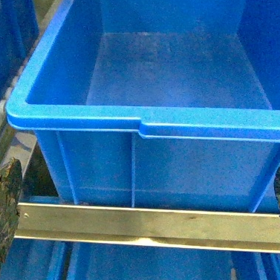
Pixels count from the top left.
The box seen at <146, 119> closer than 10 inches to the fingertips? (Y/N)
Y
